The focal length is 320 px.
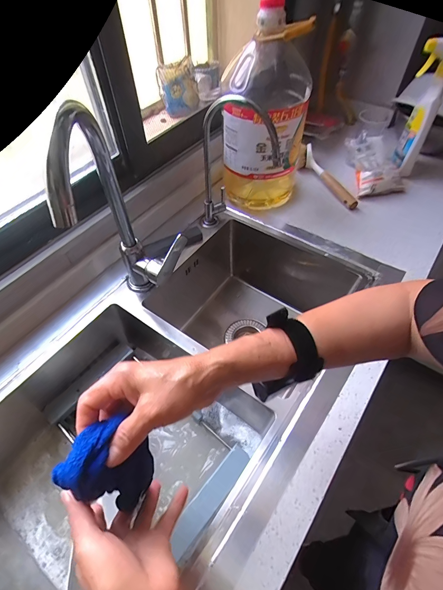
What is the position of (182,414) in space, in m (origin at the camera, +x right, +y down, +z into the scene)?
(-0.033, 0.101, 0.265)

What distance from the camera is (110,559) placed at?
0.785 ft

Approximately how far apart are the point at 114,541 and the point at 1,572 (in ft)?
0.95

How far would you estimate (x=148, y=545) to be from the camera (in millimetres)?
288

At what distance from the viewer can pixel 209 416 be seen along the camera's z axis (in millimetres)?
604

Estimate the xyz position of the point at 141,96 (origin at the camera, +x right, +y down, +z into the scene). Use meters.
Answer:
(-0.228, -0.561, 0.903)

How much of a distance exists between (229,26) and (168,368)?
3.775 feet

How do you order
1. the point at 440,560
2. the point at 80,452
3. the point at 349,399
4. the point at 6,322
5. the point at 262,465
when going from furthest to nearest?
the point at 6,322 → the point at 349,399 → the point at 262,465 → the point at 80,452 → the point at 440,560

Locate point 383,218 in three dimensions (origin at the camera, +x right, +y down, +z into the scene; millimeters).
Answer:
(376, -179, 755)

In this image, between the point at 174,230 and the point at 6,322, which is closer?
the point at 6,322

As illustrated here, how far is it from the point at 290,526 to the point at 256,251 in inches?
22.15

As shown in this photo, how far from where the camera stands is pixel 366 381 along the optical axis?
1.645 ft

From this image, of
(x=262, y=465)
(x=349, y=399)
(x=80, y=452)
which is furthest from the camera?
(x=349, y=399)

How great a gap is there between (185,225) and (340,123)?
0.65 meters

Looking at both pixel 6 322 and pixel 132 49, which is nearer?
pixel 6 322

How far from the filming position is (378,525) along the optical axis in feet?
1.31

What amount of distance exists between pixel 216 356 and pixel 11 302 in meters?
0.45

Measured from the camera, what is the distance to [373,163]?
0.79 metres

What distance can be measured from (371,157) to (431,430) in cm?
101.8

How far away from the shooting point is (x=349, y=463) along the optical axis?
1.19 meters

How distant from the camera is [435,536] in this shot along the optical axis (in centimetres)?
21.4

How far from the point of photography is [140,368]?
0.901ft

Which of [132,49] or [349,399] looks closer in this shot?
[349,399]
